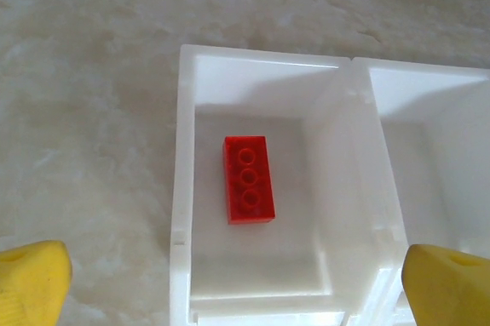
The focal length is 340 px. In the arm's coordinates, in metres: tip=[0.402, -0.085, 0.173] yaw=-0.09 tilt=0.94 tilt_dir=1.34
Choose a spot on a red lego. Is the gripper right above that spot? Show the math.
Red lego: pixel (250, 198)
Where the gripper would land: (191, 287)
Offset right in the picture ≈ 0.037 m
Offset up in the picture ≈ 0.059 m
Picture right, in the arm's axes = (cos(yaw), sin(yaw)) = (cos(-0.09), sin(-0.09)) = (0.996, -0.090)
Picture up, in the arm's axes = (-sin(yaw), cos(yaw)) = (0.090, 0.996)
Move = offset right × picture right + offset up × picture up = 0.037 × (0.996, -0.090) + 0.059 × (0.090, 0.996) = (0.042, 0.055) m
Target = tip + move = (0.402, -0.085) + (0.042, 0.055) = (0.444, -0.030) m
Length of the move = √(0.042² + 0.055²) = 0.069 m
Lined up (within 0.02 m)? 0.069 ≥ 0.02, so no
